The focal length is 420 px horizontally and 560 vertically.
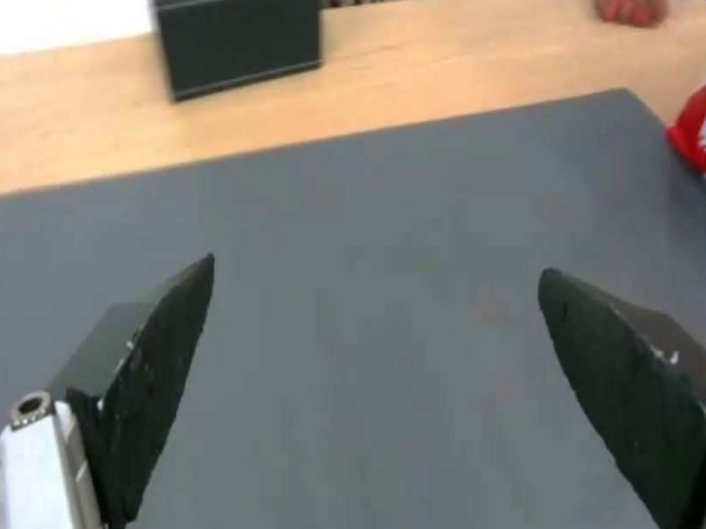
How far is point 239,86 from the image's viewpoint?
1.795 feet

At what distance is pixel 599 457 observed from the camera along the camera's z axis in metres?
0.314

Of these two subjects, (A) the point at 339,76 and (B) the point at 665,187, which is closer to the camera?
(B) the point at 665,187

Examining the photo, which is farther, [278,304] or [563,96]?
[563,96]

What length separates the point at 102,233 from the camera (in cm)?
41.0

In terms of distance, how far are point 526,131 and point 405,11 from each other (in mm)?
260

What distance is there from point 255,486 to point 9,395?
0.208 metres

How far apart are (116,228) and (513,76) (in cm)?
50.0

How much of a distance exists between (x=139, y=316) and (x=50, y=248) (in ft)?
1.282

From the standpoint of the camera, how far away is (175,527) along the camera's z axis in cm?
28.0

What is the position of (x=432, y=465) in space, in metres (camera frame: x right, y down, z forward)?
(0.057, 0.109, 0.307)

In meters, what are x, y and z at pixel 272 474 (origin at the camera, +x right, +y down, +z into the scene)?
(-0.059, 0.114, 0.300)

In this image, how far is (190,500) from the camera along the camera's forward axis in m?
0.290

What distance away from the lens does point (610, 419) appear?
0.330 ft

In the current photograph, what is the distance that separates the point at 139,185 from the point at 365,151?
24.4 cm

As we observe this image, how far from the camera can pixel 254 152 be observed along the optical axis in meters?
0.478

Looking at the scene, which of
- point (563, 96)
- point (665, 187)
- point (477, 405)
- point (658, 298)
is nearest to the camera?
point (477, 405)

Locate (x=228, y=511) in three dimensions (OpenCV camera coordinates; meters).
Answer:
(-0.087, 0.129, 0.287)

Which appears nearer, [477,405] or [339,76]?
[477,405]

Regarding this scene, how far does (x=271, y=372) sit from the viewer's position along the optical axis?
34.0 cm

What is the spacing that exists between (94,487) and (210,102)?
1.654ft

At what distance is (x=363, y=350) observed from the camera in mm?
352

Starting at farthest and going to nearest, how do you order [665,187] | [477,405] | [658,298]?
1. [665,187]
2. [658,298]
3. [477,405]
